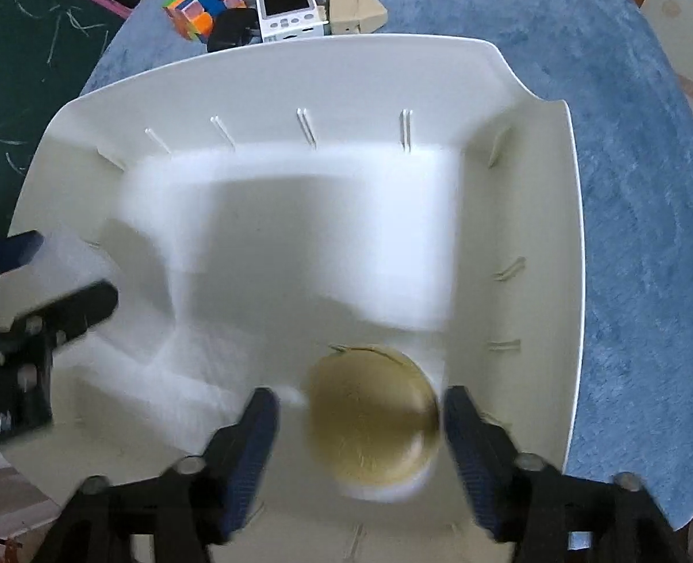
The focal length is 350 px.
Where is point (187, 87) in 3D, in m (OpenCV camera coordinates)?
(-0.089, -0.109, 0.163)

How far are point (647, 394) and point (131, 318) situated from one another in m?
0.30

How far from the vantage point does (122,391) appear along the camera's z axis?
8.05 inches

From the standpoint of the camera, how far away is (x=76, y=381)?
8.37 inches

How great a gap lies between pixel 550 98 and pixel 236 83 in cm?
20.4

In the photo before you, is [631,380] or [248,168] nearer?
[631,380]

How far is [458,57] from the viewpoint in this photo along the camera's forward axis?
0.13m

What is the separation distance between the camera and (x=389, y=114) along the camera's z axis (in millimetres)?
176

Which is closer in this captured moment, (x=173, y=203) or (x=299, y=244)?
(x=299, y=244)

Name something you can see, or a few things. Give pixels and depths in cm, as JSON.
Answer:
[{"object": "white bin", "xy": [546, 241], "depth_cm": 12.1}]

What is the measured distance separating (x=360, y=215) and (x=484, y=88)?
0.319 feet

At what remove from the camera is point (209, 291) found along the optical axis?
8.09 inches

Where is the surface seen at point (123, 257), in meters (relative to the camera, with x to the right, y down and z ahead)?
(-0.164, -0.020, 0.225)

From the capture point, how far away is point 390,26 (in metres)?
0.23

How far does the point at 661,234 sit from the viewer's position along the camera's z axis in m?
0.16

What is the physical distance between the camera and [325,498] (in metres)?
0.17

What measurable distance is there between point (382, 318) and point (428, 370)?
0.04 m
